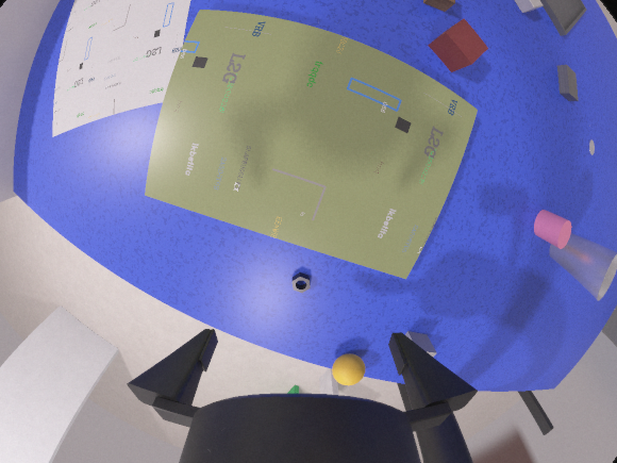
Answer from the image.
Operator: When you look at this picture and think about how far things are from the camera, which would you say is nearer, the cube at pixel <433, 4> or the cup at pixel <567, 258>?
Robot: cube
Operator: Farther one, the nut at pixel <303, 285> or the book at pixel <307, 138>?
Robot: nut
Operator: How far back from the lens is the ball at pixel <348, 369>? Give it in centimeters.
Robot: 22.9
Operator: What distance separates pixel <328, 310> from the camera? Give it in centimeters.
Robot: 23.7
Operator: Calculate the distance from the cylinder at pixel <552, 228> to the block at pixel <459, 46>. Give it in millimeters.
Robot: 228
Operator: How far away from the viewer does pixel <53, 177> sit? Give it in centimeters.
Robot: 17.4
